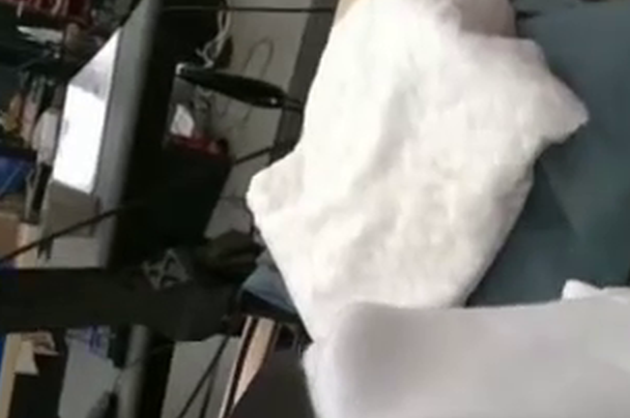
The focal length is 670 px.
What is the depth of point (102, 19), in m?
3.65
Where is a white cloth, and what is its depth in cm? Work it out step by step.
Location: (388, 203)
Opposite edges: (300, 313), (507, 3)
Size in pixels = sqrt((507 - 300)^2 + (313 - 3)^2) = 373 px
Physical size ≈ 22.4 cm
Depth = focal length * physical size / size in pixels = 670 * 22.4 / 373 = 40.2 cm
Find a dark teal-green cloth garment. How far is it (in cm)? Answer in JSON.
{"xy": [618, 42], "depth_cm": 31.4}
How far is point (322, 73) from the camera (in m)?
0.44
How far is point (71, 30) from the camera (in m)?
3.64
